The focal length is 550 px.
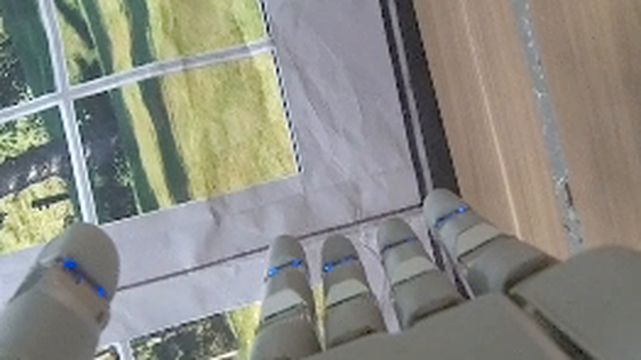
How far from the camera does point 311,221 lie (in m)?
0.524

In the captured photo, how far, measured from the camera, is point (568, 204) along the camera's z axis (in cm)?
26.2

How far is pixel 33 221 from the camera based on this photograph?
516 millimetres

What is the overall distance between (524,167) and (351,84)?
24.4 centimetres

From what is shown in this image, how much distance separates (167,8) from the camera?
1.694 feet

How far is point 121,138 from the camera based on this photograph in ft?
1.675

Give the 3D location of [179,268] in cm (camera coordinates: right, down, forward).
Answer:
(-13.0, 7.6, 50.9)

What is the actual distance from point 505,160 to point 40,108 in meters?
0.416

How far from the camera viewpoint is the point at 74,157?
513mm

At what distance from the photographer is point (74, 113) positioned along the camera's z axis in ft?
1.690

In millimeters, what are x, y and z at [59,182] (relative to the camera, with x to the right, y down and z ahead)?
(-240, 3, 514)

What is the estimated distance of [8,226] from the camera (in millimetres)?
520

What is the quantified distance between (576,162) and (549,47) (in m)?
0.048

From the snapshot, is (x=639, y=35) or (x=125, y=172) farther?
(x=125, y=172)

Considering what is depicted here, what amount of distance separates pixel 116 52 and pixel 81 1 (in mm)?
54

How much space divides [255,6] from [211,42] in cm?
5.2

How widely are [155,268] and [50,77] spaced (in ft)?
0.621

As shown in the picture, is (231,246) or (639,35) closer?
(639,35)

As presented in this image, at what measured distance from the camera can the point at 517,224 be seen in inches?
14.07

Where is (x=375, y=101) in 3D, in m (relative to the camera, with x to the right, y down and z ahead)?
(0.054, -0.068, 0.531)
